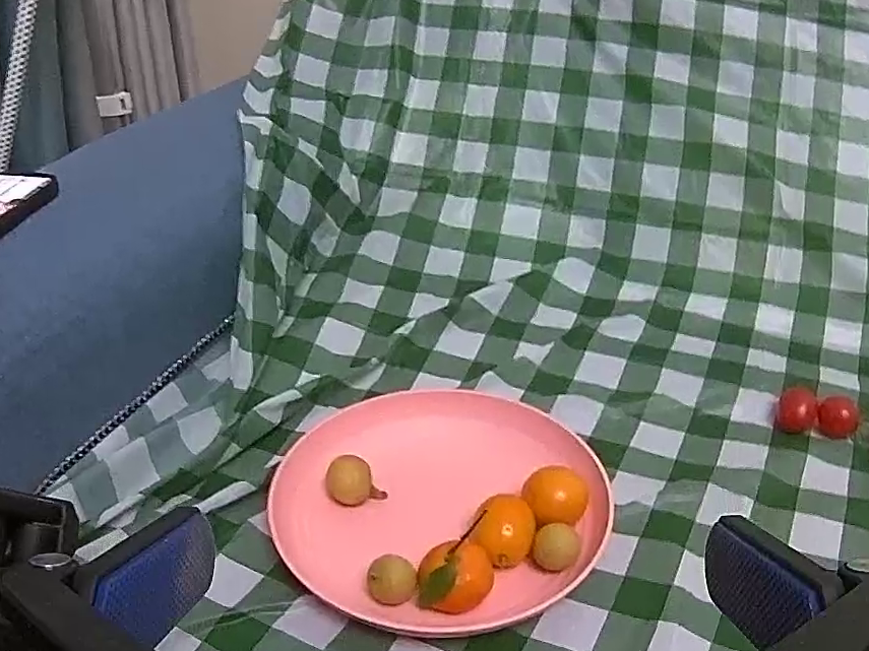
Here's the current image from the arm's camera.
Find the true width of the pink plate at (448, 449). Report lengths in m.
0.198 m
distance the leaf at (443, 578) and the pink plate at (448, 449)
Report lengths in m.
0.130 m
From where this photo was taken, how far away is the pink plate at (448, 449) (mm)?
492 mm
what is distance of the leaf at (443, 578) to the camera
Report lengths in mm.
372 mm
